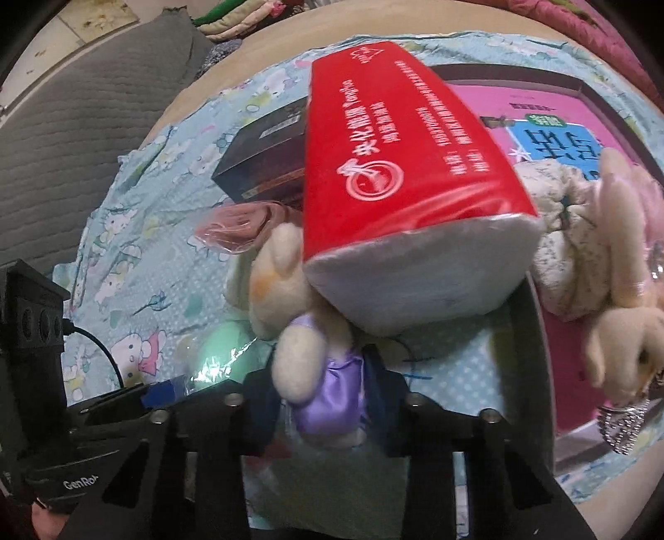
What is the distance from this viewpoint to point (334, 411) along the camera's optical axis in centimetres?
9.1

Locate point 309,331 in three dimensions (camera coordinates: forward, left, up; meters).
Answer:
(0.091, 0.007, -0.017)

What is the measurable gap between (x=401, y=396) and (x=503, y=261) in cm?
5.7

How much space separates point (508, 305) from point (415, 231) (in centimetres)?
9.7

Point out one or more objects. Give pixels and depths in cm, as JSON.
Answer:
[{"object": "red pack", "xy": [398, 166], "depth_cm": 6.6}, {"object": "dark-walled box", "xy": [535, 353], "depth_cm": 8.1}]

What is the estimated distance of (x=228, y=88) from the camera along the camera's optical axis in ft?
1.397

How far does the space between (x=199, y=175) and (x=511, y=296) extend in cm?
35.5

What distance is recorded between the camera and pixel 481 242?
58 mm

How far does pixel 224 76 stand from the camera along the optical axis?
51.5cm

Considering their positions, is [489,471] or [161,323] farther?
[161,323]

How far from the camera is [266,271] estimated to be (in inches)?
3.73

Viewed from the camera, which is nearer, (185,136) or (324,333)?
(324,333)

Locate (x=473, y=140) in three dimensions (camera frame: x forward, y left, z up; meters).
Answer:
(0.061, -0.045, 0.044)

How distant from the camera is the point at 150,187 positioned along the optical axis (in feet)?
1.172

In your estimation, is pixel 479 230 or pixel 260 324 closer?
pixel 479 230

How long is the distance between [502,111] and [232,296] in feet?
0.885

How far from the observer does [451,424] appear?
2.56 inches

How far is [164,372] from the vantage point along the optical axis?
18.3 centimetres
